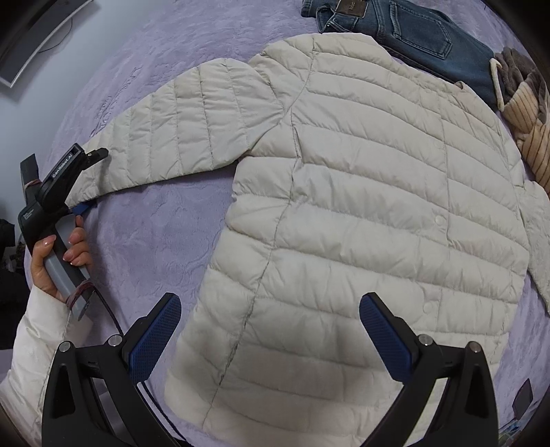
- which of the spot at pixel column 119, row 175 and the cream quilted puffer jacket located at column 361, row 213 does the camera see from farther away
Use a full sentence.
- Of the two, the spot at pixel column 119, row 175 and the cream quilted puffer jacket located at column 361, row 213, the farther is the spot at pixel column 119, row 175.
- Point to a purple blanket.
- column 154, row 240
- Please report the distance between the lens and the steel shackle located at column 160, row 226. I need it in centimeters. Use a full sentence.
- I can't see the steel shackle here.
